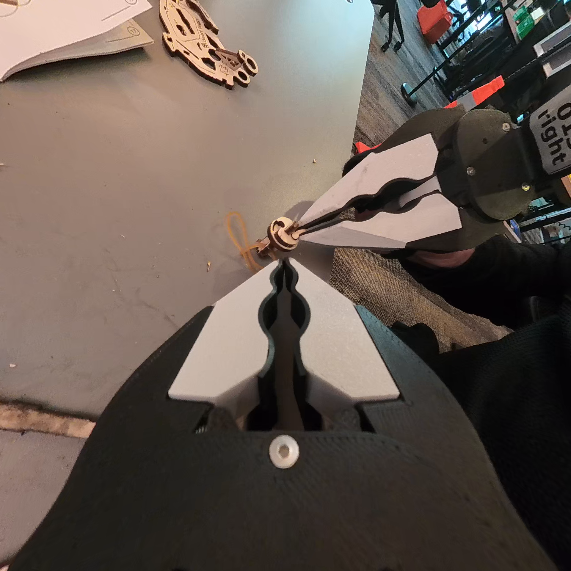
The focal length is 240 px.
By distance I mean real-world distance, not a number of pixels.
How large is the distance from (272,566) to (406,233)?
0.151m

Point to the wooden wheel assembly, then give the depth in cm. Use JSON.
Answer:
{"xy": [279, 236], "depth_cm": 13.8}

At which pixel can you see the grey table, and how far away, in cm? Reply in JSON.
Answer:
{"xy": [123, 185], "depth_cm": 12.9}

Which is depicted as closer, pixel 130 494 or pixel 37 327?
pixel 130 494

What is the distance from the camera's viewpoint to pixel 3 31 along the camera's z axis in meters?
0.108

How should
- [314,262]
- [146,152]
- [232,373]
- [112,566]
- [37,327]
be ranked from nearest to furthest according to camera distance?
[112,566] < [232,373] < [37,327] < [146,152] < [314,262]

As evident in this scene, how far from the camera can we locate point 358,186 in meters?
0.139

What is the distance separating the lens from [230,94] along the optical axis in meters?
0.186

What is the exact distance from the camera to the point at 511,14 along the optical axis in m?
2.264

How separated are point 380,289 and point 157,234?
1.409 metres

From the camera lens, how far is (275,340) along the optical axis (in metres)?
0.157

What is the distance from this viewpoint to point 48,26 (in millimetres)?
116

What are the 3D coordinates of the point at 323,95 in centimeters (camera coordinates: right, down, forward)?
(4.1, -20.5, 25.8)

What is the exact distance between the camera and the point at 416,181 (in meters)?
0.146

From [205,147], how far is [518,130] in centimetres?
20.6

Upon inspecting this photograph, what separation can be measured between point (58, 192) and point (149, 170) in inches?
1.74

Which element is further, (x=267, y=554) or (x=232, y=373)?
(x=232, y=373)

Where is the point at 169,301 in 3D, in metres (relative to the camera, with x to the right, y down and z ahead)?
(-0.062, 0.008, 0.128)

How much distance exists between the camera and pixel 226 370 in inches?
2.76
